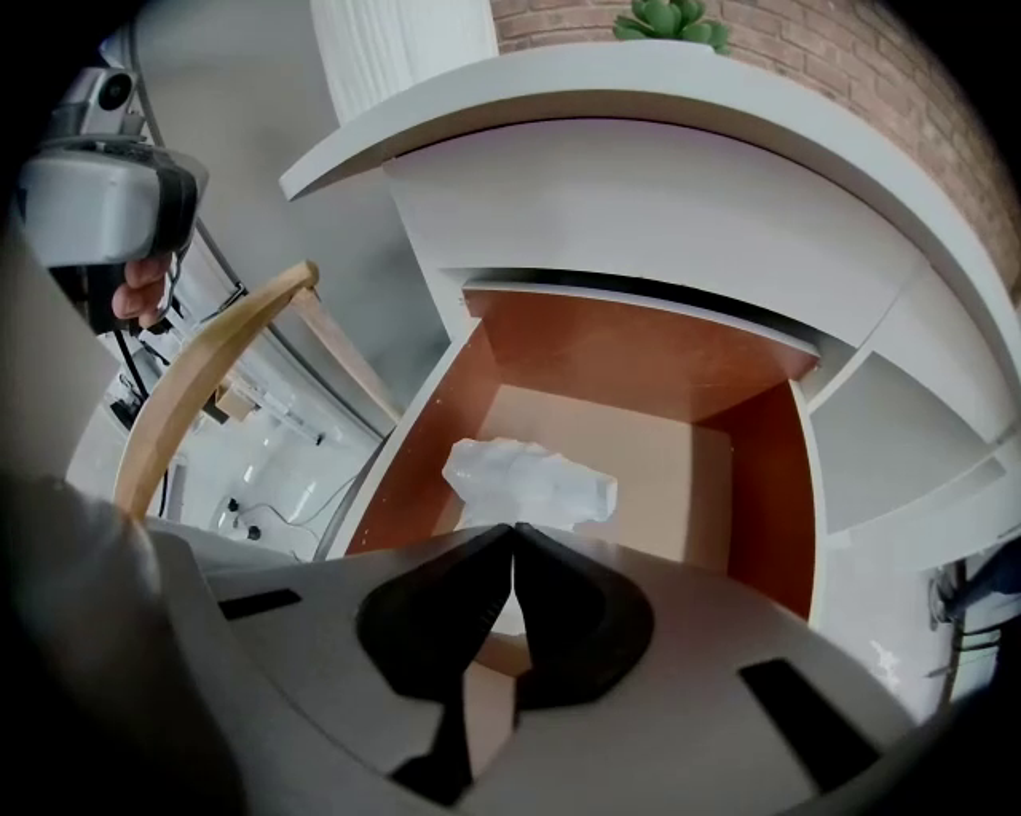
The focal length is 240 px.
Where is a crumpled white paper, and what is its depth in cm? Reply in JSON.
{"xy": [528, 480], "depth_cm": 12.6}
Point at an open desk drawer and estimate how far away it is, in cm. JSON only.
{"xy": [723, 405], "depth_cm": 18.7}
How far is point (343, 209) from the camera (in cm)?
37.3
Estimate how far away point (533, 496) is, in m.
0.123
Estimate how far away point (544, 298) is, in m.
0.171
